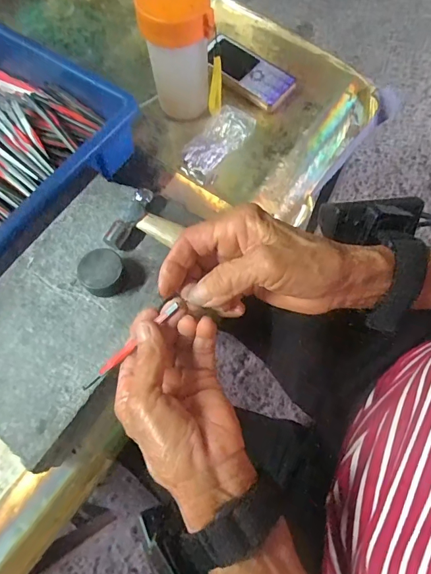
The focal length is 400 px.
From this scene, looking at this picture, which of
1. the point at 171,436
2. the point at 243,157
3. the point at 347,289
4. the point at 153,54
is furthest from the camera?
the point at 243,157

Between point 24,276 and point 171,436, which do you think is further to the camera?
point 24,276

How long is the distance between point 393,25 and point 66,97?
1.304 m

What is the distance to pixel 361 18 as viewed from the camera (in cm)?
131.5

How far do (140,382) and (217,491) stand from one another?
73mm

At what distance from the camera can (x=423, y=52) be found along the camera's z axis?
1245 millimetres

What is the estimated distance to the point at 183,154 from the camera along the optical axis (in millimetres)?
461

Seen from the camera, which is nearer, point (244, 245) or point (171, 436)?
point (171, 436)

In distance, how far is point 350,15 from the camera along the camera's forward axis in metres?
1.324

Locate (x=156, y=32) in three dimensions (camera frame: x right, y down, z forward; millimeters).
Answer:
(-54, -235, 366)

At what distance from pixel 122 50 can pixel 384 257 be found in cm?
45.0

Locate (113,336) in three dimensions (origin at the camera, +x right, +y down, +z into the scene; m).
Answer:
(-0.085, 0.041, 0.329)

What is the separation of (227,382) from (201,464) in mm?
705

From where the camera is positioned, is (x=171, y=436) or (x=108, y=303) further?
(x=108, y=303)

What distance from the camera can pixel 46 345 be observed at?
32.7cm

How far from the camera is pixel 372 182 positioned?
1.090m

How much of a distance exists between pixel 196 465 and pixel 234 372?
71.6 cm

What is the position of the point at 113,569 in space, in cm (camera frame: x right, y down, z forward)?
(-19.6, 54.6, 76.2)

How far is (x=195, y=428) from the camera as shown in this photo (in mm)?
222

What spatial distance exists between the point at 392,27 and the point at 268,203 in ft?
4.062

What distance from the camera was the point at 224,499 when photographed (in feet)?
0.694

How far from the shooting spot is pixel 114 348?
0.326m

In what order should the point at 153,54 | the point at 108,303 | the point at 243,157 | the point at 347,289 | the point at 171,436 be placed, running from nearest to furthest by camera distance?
the point at 171,436 < the point at 347,289 < the point at 108,303 < the point at 153,54 < the point at 243,157
